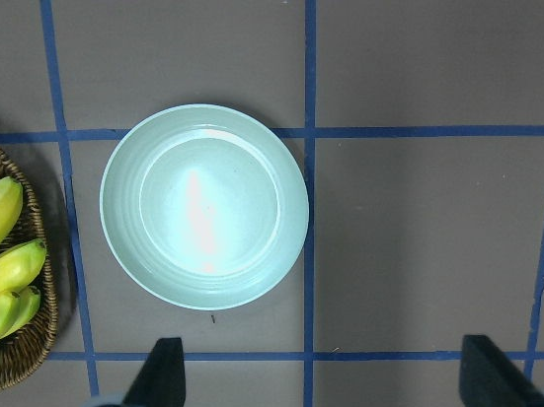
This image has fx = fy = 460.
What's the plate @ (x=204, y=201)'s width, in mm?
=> 196 mm
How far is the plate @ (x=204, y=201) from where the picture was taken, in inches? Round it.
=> 18 in
